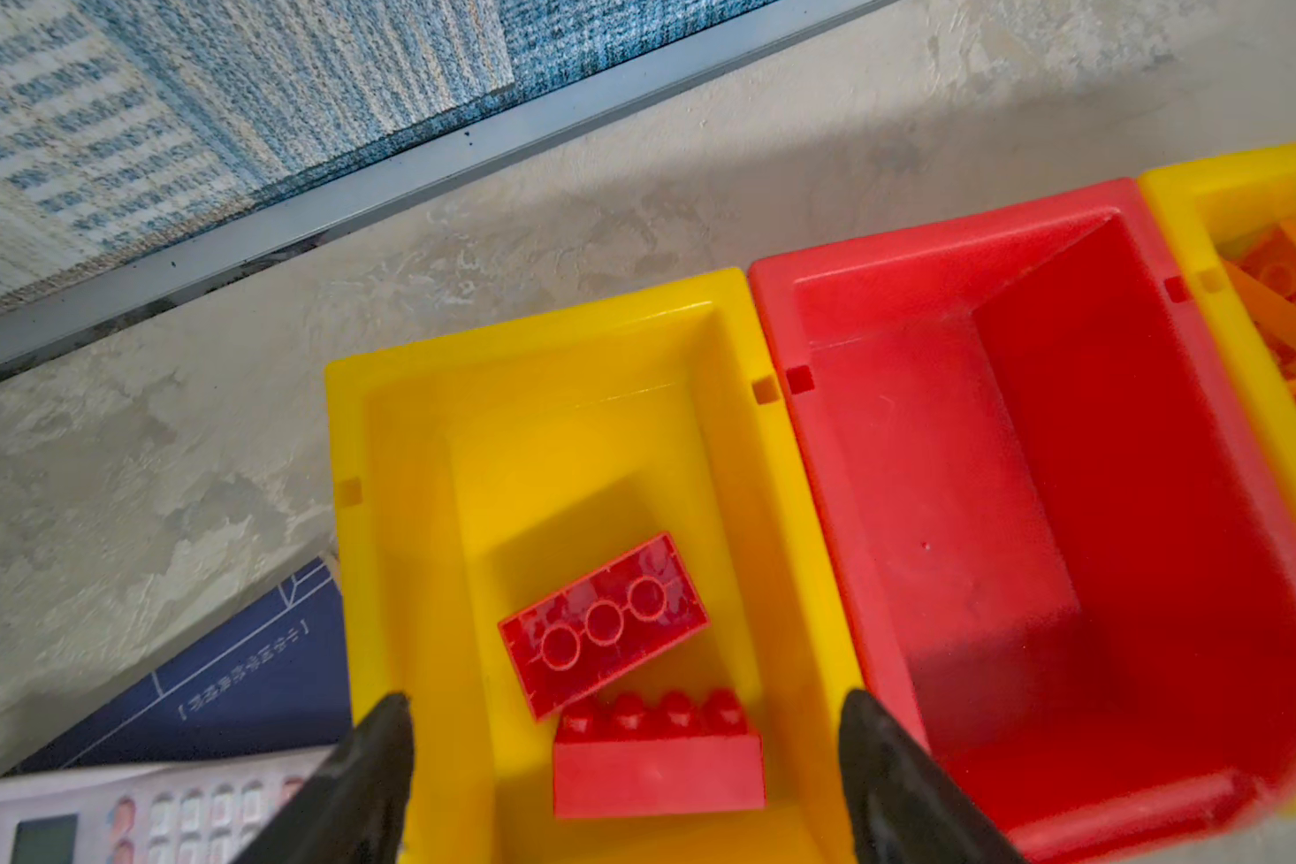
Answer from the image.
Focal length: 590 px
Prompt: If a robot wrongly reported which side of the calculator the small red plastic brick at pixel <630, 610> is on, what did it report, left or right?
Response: left

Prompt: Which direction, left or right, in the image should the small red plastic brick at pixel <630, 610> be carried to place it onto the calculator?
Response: left

